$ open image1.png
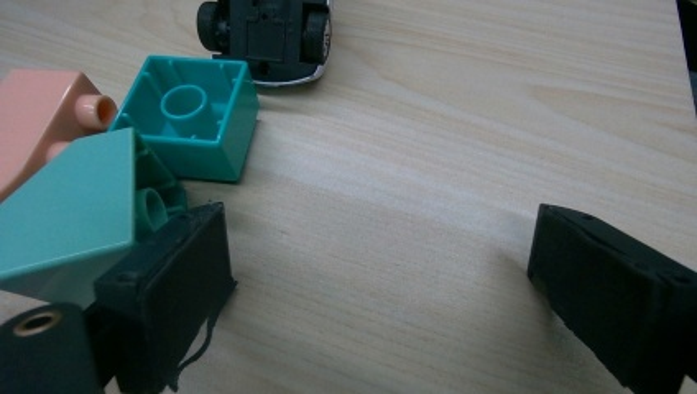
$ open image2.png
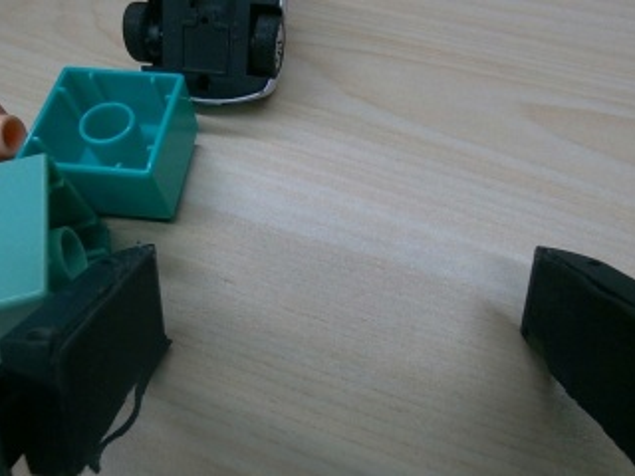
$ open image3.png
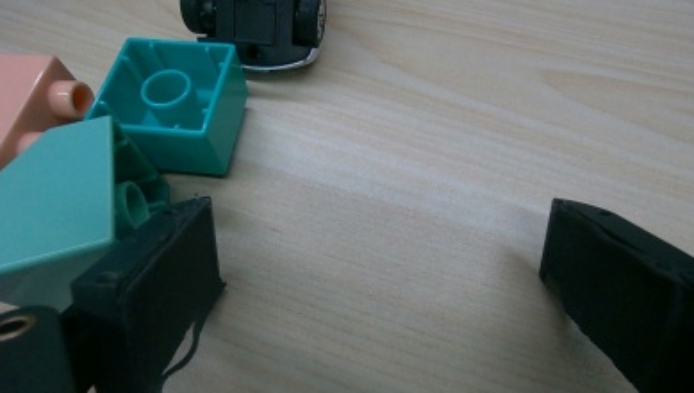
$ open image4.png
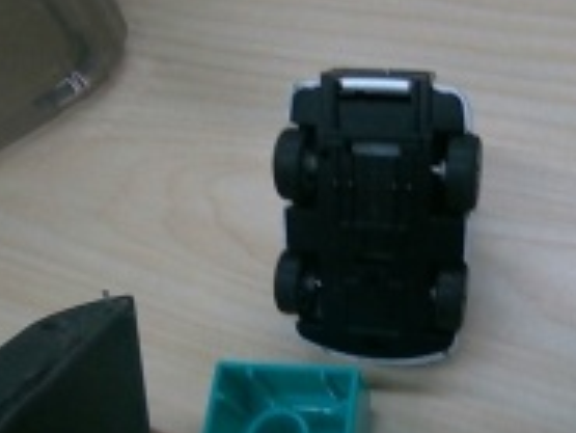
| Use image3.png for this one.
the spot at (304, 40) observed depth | 0.12 meters |
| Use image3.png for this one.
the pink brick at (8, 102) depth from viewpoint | 0.09 meters |
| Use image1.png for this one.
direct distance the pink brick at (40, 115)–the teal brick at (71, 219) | 0.03 meters |
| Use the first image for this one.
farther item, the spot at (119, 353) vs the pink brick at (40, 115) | The pink brick at (40, 115) |
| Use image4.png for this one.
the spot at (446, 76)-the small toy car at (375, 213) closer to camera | The small toy car at (375, 213) |
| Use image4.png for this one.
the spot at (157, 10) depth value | 0.25 meters |
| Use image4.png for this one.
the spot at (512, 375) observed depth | 0.15 meters |
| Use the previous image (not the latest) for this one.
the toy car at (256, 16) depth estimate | 0.12 meters |
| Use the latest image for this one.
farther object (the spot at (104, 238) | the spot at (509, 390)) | The spot at (104, 238) |
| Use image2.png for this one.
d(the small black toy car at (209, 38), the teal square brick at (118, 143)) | 0.04 meters |
